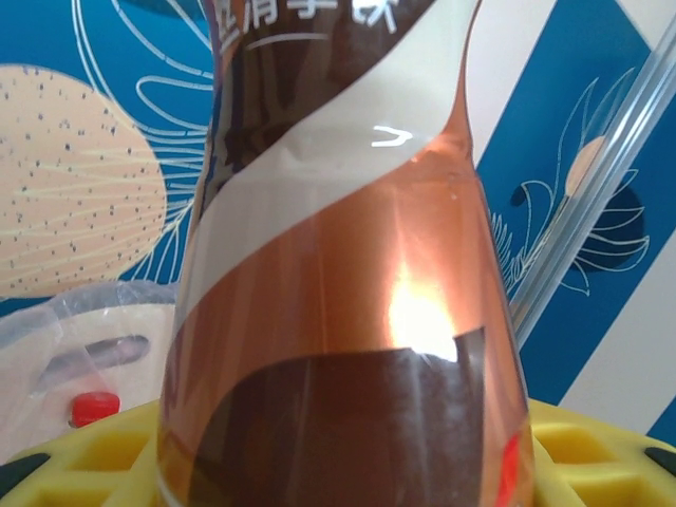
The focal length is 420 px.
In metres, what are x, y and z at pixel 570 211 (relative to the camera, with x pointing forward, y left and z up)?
(0.664, -0.374, 0.066)

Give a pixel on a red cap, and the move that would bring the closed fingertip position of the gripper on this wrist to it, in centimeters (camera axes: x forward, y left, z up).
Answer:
(93, 407), offset (20.5, 18.0, -7.7)

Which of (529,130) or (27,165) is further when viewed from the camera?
(529,130)

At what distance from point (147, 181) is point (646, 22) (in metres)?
0.662

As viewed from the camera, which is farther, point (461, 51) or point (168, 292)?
point (168, 292)

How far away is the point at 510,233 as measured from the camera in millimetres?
620

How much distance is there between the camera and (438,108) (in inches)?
2.48

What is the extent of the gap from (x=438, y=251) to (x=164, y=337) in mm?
341

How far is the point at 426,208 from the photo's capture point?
0.192 feet

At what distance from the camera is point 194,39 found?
0.297m

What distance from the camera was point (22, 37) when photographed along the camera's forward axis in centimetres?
24.9

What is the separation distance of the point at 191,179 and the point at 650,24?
0.639 m

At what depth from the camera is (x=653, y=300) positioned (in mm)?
595

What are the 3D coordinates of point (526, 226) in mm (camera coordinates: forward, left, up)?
(634, -288, 40)

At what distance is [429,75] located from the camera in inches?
2.44

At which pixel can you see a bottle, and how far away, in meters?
(339, 317), 0.052 meters

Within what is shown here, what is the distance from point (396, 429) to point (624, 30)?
0.688 metres

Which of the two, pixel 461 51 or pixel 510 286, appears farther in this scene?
pixel 510 286

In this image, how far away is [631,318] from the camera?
2.007ft
